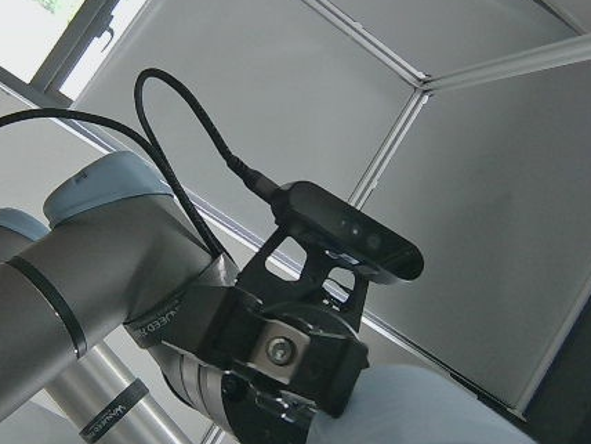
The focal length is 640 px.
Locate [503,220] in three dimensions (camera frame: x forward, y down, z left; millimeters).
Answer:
(3145, -8, -984)

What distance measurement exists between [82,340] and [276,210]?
0.141 m

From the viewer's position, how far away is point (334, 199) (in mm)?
360

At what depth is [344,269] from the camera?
0.379 meters

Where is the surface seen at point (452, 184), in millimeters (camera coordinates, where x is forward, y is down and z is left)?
(3058, -175, -727)

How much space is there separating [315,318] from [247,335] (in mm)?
55

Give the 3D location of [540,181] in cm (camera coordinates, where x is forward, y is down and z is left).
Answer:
(319.5, -19.5, -117.6)

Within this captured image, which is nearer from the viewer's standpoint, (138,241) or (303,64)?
(138,241)

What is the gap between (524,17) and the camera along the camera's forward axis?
3114mm

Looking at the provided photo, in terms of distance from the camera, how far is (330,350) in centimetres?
23.2

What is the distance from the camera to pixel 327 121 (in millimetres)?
2877

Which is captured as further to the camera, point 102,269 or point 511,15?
point 511,15

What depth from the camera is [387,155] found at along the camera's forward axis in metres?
1.505

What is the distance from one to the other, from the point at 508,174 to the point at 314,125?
99.3 cm

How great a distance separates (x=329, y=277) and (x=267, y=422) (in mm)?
99

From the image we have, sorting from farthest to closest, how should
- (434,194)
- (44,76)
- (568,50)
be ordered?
(434,194)
(44,76)
(568,50)

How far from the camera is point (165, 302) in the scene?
0.404m

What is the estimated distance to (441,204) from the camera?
3.046 meters

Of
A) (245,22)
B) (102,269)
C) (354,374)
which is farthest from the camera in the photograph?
(245,22)

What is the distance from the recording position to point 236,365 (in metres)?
0.255

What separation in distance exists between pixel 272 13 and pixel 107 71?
2.494 feet

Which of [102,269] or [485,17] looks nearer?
[102,269]

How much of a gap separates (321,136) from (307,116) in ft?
0.349
